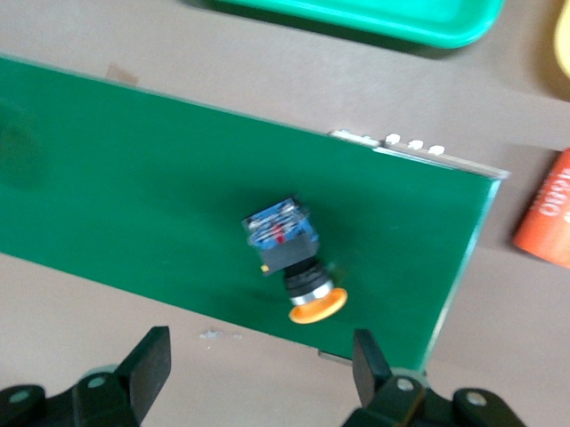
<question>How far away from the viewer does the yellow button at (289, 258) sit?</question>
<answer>Roughly 8.3 inches</answer>
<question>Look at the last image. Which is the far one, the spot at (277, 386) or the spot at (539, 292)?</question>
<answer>The spot at (277, 386)</answer>
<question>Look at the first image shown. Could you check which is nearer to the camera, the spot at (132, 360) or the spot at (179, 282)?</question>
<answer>The spot at (132, 360)</answer>
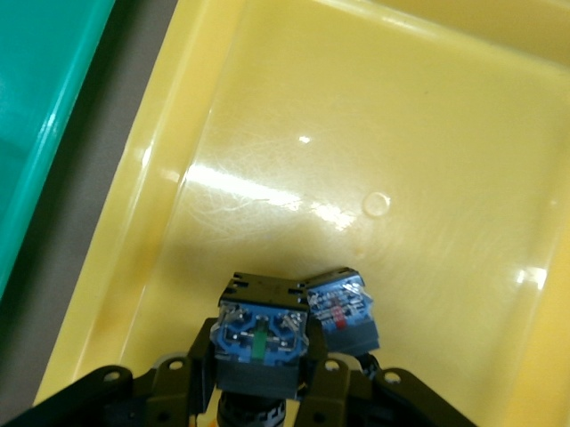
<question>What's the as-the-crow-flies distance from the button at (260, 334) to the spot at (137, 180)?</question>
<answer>Roughly 3.8 inches</answer>
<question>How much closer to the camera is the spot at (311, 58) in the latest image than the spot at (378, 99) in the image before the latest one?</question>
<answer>3.1 inches</answer>
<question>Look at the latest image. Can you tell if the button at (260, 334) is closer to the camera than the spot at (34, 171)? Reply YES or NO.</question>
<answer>YES</answer>
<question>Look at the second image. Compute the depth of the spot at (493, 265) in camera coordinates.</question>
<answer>Roughly 7.8 inches</answer>
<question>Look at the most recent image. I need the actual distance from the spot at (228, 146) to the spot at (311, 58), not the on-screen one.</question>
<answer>Roughly 2.7 inches</answer>
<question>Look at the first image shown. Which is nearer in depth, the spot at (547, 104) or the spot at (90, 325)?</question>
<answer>The spot at (547, 104)</answer>
